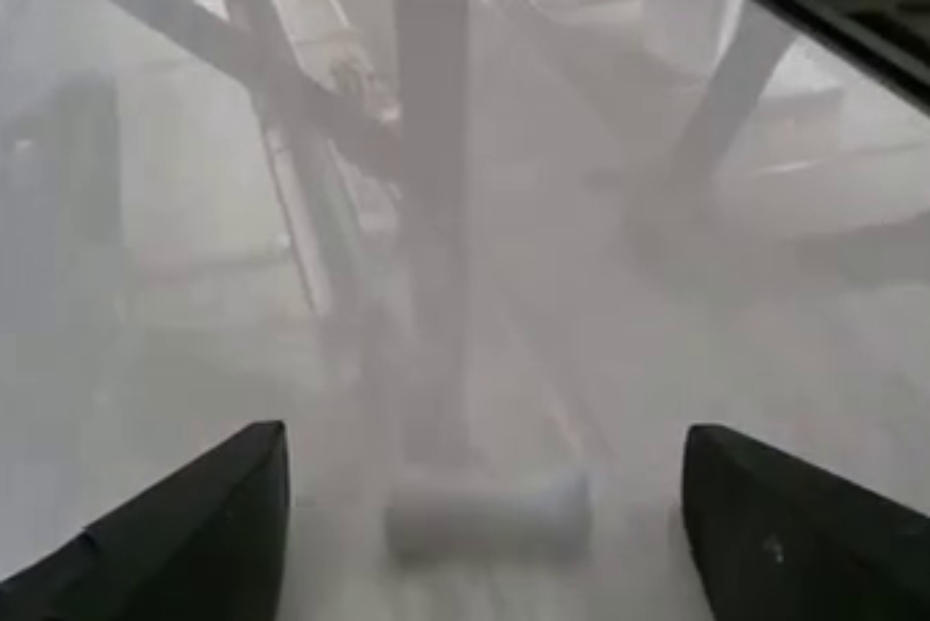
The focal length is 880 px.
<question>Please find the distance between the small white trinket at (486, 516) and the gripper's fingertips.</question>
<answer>0.7 centimetres</answer>
